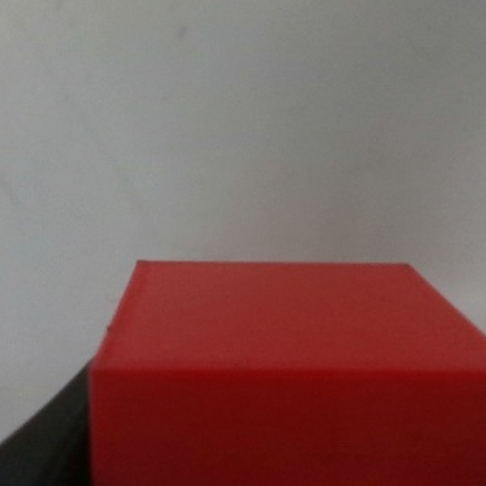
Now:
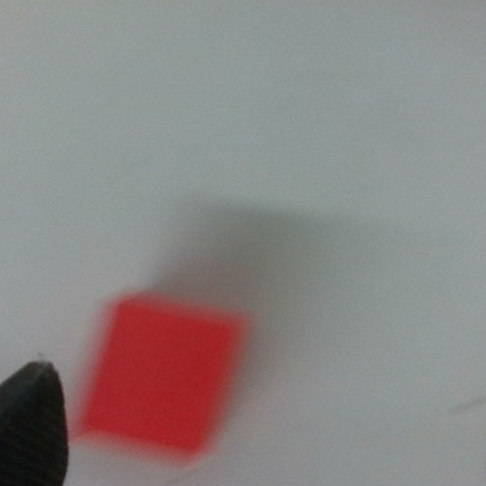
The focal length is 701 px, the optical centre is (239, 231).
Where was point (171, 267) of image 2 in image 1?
[227, 161]
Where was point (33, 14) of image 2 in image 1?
out of view
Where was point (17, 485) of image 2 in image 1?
on the gripper
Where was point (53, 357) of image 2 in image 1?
[72, 360]
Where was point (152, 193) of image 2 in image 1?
[157, 34]
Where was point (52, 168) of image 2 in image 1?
out of view
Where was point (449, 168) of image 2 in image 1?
out of view
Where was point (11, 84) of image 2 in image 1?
out of view
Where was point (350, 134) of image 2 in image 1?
out of view
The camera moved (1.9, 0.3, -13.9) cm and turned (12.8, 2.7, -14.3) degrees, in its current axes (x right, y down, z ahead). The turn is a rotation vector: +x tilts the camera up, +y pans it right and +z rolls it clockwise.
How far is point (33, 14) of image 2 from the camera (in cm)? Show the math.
In image 1: out of view, so can't triangulate
Depth: about 32.1 cm
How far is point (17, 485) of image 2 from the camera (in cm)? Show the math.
In image 1: it moves with the camera, so can't triangulate
Depth: about 9.7 cm
